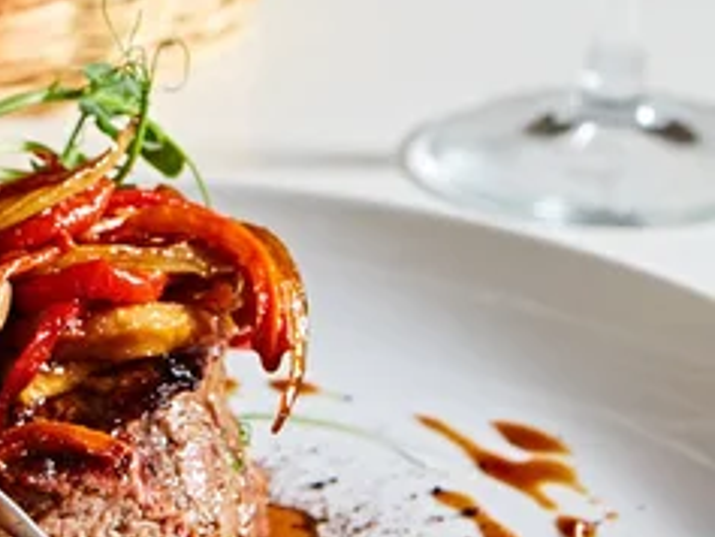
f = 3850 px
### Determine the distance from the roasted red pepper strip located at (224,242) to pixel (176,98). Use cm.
25.3

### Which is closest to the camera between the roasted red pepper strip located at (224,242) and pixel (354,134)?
roasted red pepper strip located at (224,242)

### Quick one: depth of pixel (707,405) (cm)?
79.4

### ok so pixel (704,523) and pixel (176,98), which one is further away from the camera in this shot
pixel (176,98)

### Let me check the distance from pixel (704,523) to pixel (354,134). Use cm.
23.0

